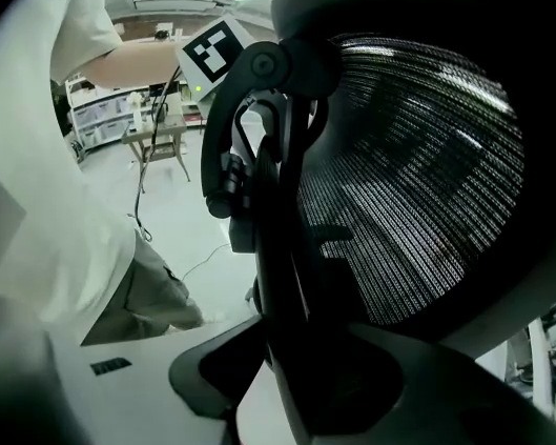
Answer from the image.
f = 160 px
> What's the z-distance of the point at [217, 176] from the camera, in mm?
The point at [217, 176] sits about 177 millimetres away.
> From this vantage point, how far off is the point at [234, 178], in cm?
20.2 centimetres from the camera.
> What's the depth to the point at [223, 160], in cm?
It's roughly 18.2 centimetres from the lens.
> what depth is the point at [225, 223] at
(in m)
It's 1.497 metres away.
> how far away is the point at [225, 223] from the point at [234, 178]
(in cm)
Roughly 137.2 centimetres in a straight line.
